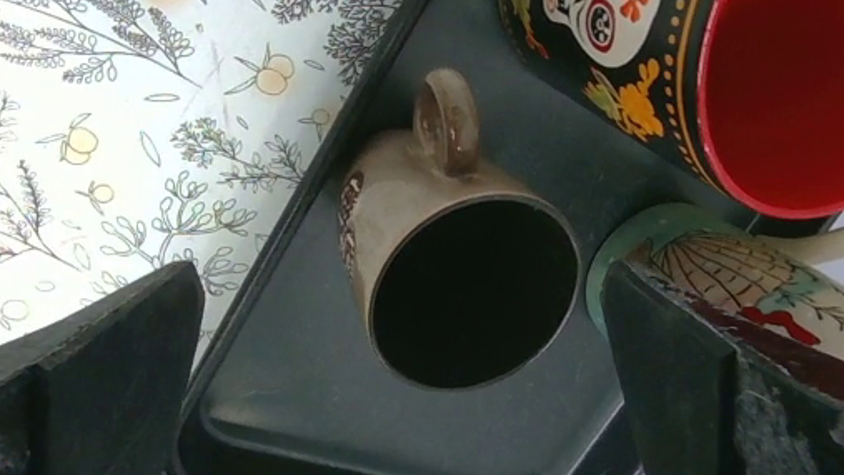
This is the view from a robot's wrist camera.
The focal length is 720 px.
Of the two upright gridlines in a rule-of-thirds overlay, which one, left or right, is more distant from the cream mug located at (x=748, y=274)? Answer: Left
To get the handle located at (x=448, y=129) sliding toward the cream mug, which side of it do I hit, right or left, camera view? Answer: Left
